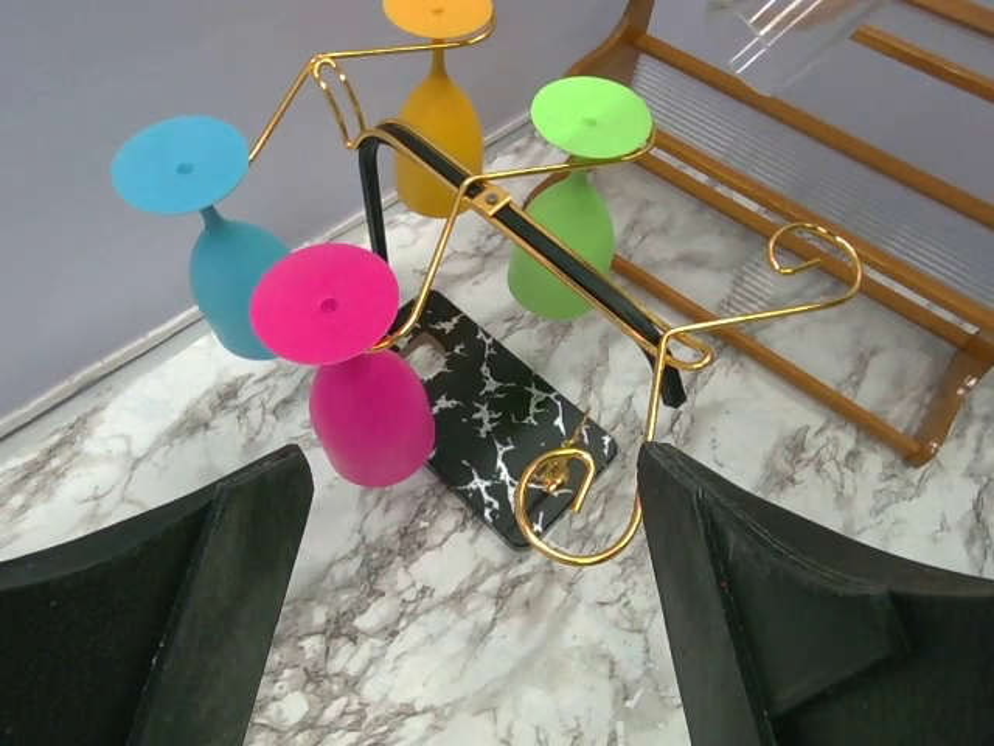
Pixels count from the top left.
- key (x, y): Not in the image
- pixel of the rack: (468, 193)
